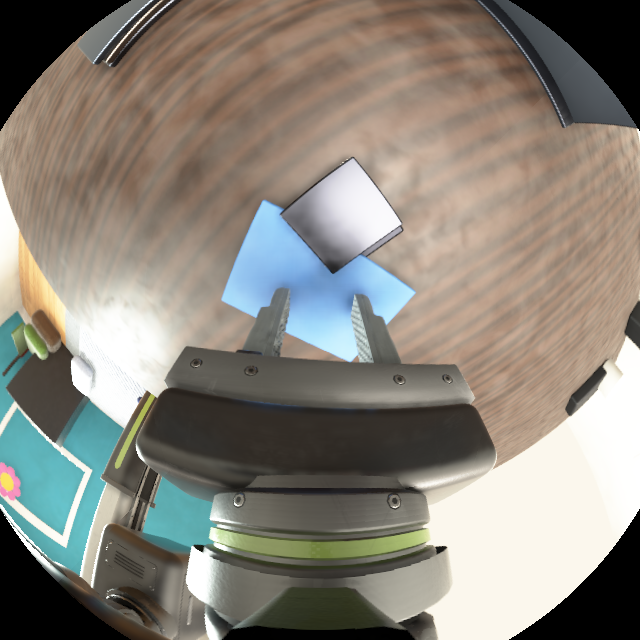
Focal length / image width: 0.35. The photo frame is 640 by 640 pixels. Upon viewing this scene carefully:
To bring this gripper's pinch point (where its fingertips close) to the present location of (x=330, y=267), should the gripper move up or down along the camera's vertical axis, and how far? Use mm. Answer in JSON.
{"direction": "up", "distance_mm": 23}

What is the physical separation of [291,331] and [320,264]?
0.214 ft

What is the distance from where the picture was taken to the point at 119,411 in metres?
1.37

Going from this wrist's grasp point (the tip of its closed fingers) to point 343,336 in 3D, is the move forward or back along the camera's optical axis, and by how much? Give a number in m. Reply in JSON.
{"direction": "forward", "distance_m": 0.026}

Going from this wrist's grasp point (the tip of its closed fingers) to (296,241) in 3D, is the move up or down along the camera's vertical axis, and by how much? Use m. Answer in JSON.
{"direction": "up", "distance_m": 0.040}

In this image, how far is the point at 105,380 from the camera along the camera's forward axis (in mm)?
1122

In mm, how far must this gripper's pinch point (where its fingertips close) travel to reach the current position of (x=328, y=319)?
21

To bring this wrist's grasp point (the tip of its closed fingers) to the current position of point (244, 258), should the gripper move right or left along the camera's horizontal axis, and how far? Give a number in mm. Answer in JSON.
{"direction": "left", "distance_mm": 55}

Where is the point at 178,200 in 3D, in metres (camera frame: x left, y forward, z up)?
(0.107, 0.129, 0.091)

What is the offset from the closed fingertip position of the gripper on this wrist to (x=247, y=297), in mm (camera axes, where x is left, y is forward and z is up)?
(58, 7, 5)

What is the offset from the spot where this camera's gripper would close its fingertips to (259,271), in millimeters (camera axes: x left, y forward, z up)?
(45, -6, 23)

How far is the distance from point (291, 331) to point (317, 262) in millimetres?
66

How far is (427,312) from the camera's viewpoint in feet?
0.59

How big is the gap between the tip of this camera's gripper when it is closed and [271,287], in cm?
3.9

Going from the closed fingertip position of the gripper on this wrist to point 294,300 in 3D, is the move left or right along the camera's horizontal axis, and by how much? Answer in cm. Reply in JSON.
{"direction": "left", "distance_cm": 2.1}

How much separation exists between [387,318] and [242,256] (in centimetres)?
12.2

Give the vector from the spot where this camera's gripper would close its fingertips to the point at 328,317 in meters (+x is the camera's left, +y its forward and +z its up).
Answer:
(-0.006, 0.015, -0.011)

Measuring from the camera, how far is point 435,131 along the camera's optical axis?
0.10 meters

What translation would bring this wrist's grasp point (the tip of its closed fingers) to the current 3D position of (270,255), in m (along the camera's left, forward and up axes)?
(0.036, -0.014, 0.033)

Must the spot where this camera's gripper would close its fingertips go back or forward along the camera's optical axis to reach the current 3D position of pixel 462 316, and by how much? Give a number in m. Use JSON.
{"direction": "forward", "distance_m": 0.019}
